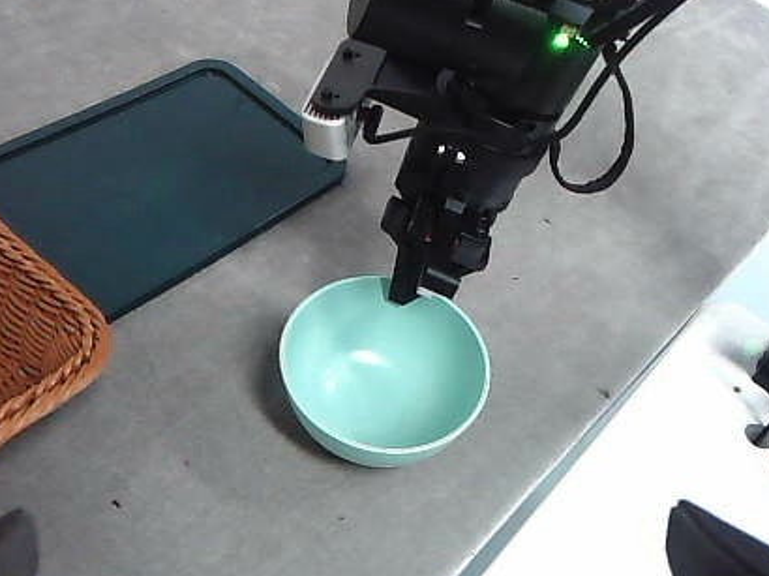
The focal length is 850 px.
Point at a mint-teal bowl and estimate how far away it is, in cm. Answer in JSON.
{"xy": [385, 379], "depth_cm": 53.4}
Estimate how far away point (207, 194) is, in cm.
60.5
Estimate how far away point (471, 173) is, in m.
0.44
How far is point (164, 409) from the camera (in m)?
0.50
